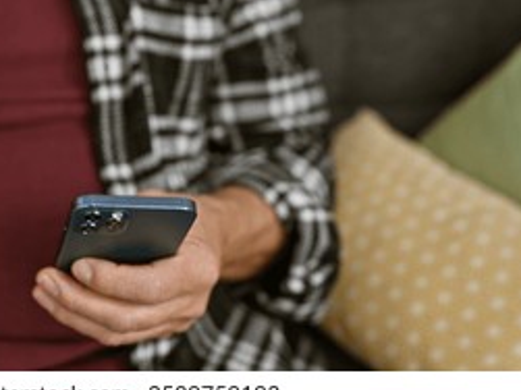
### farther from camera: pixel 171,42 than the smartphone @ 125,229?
Yes

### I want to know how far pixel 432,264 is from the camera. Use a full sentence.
Looking through the camera, pixel 432,264 is about 1.36 meters away.

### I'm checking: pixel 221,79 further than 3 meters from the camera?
No

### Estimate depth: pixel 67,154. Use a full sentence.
From the lens, pixel 67,154 is about 1.33 meters away.

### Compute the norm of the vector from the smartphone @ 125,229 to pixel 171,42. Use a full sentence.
The direct distance between the smartphone @ 125,229 and pixel 171,42 works out to 0.26 meters.

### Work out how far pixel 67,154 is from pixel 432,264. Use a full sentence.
Measured point to point, pixel 67,154 and pixel 432,264 are 0.28 meters apart.

